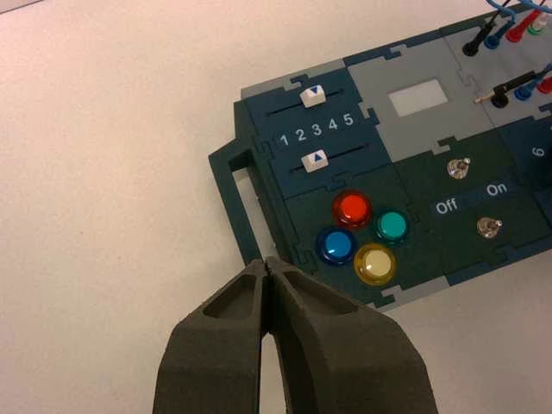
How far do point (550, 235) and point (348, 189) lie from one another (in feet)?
0.548

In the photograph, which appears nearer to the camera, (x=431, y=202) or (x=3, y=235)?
(x=431, y=202)

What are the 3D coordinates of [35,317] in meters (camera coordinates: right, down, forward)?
(-0.238, 0.110, 0.347)

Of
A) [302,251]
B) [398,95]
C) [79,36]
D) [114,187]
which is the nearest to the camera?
[302,251]

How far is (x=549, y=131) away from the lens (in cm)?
34.5

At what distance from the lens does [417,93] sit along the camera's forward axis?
0.346m

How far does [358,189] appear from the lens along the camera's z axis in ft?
1.039

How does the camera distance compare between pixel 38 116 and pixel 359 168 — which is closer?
pixel 359 168

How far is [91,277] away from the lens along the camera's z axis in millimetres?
361

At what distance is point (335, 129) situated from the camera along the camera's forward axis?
1.077ft

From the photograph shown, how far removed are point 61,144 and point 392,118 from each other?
34.3cm

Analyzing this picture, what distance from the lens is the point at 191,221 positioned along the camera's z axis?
384 mm

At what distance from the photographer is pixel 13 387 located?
1.082 feet

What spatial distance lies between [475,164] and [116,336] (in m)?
0.363

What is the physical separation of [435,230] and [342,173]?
8.7 cm

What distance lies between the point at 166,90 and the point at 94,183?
0.134 metres

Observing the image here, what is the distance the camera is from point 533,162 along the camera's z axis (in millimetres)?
337

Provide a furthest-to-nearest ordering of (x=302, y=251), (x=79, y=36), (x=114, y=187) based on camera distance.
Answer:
(x=79, y=36) → (x=114, y=187) → (x=302, y=251)

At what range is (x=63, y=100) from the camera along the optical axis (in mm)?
406

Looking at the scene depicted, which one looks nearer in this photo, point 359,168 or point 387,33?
point 359,168

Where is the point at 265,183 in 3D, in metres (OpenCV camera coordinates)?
(-0.010, -0.020, 0.311)

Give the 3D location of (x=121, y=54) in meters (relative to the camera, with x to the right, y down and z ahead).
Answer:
(-0.184, -0.181, 0.427)

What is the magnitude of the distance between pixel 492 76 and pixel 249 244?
268mm
